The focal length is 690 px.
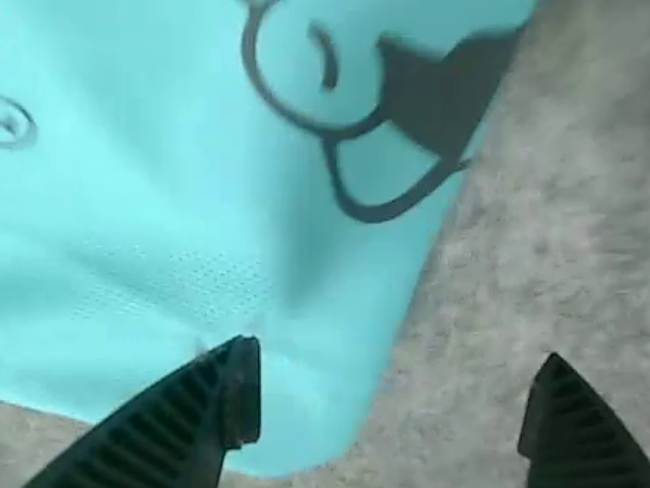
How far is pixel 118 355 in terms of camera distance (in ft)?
0.596

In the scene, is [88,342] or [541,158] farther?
[88,342]

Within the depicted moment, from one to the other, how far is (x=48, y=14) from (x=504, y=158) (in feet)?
0.329

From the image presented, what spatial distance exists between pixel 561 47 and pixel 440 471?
0.123m

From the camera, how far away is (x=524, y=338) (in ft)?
0.590

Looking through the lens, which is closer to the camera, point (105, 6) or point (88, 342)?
point (105, 6)

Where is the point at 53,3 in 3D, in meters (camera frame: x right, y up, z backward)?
(-0.054, 0.048, -0.138)

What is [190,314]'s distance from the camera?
0.172 m

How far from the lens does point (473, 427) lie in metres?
0.195

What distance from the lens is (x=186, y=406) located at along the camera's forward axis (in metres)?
0.110

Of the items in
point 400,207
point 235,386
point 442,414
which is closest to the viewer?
point 235,386

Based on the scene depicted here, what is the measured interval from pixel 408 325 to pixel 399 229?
2.8cm

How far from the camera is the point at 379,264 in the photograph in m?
0.168

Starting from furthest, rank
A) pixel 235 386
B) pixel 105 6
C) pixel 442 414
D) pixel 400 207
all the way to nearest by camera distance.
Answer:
pixel 442 414 > pixel 400 207 > pixel 105 6 > pixel 235 386

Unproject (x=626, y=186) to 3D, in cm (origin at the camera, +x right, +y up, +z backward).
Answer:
(6.8, 1.3, -15.9)

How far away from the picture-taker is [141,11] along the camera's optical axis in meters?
0.138

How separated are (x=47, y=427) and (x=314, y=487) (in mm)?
79

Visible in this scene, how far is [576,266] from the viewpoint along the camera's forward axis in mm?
169

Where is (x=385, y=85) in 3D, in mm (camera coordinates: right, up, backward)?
(13, 33, -146)

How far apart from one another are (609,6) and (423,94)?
3.9cm

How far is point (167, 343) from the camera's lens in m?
0.180

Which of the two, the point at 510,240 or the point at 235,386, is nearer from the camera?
the point at 235,386

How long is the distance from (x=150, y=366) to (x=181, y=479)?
9.2cm
